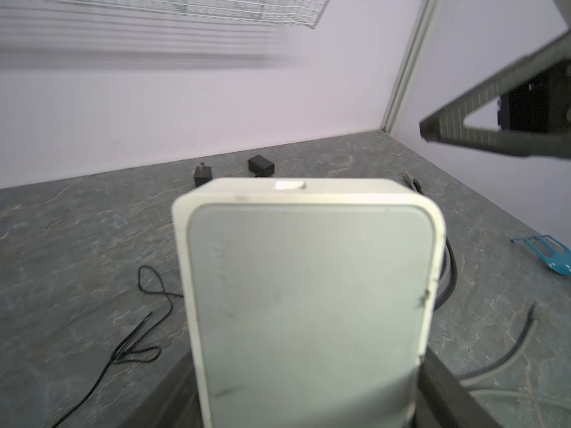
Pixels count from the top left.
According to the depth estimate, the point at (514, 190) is 21 inches from the camera.
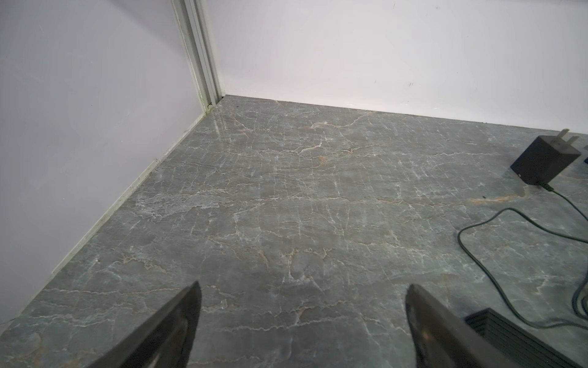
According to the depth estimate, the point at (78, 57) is 9 inches from the camera.
